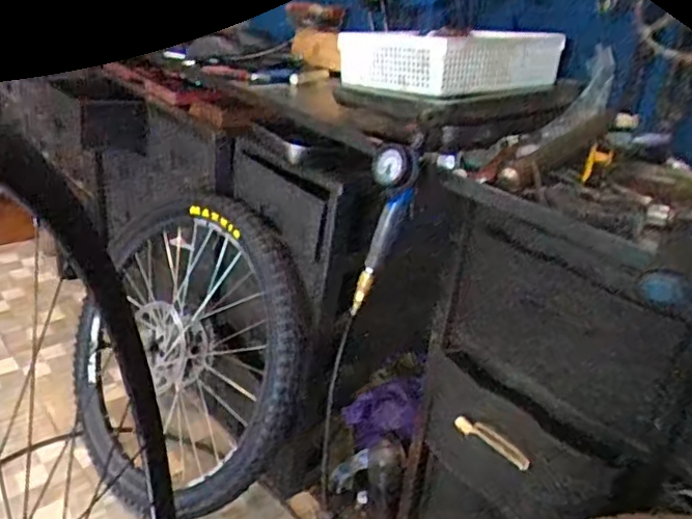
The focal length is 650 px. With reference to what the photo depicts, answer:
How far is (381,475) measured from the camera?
1.368 meters

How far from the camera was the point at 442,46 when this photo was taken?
961 mm

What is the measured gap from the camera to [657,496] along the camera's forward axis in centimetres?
81.8

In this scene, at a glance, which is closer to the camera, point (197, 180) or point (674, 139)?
point (674, 139)

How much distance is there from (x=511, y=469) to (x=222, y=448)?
635 millimetres

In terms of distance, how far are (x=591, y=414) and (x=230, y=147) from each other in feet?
2.967

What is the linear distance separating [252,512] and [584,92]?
3.577 ft

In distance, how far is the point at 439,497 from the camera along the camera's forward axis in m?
1.143

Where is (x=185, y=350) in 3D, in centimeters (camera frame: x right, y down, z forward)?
(-34.2, 19.3, 137.0)

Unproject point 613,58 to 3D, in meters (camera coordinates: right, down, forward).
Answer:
(0.447, -0.336, 1.118)

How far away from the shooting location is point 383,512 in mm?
1380

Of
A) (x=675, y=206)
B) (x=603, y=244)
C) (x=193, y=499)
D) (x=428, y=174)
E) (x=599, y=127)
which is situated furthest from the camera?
(x=193, y=499)

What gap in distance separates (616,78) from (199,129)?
2.928ft

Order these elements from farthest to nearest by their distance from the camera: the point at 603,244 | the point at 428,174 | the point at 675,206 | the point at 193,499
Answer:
the point at 193,499 → the point at 428,174 → the point at 675,206 → the point at 603,244

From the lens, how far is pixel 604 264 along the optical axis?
82.6 centimetres

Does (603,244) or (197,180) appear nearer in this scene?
(603,244)

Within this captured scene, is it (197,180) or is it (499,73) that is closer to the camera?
(499,73)

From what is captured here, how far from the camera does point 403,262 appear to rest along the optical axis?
1.127m

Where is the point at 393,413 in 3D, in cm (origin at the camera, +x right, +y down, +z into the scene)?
(9.6, 31.1, 132.4)

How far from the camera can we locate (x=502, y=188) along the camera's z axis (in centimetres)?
90.7

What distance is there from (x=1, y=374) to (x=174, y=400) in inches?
26.51

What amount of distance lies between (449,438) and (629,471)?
29.2 cm

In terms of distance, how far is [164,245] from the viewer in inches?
59.77
